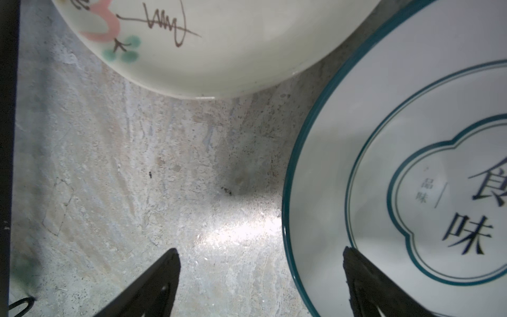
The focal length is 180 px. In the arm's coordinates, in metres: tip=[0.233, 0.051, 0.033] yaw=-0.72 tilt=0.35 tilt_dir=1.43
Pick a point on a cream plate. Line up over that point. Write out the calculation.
Cream plate: at (397, 178)
Spot straight below the gripper: (266, 227)
Error right in the image ≈ 0.075 m
Error up in the image ≈ 0.038 m
Image right, in the arm's axes = (cos(yaw), sin(yaw)) = (cos(-0.72), sin(-0.72)) = (0.752, -0.659)
Image up, in the arm's axes = (-sin(yaw), cos(yaw)) = (0.659, 0.752)
Move = error right · image right + error up · image up = 0.075 · (0.752, -0.659) + 0.038 · (0.659, 0.752) = (0.081, -0.021) m
Goal = tip + move = (0.233, 0.051) + (0.081, -0.021) = (0.314, 0.030) m
Length of the move = √(0.081² + (-0.021)²) = 0.084 m
Already lined up (within 0.02 m)? 0.084 ≥ 0.02, so no
